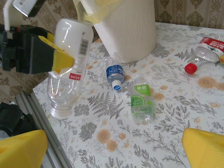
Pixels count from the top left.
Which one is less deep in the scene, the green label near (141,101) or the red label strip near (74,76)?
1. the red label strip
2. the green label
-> 1.
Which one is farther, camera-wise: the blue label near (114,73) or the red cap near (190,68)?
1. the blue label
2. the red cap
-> 1.
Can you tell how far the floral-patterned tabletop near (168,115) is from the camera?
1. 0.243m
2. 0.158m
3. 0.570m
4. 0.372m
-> 4.
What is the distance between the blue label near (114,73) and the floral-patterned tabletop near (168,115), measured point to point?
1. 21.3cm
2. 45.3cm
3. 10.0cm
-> 1.
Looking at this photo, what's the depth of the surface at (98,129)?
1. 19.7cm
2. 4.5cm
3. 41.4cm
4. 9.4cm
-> 3.
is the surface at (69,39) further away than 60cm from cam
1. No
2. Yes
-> 1.
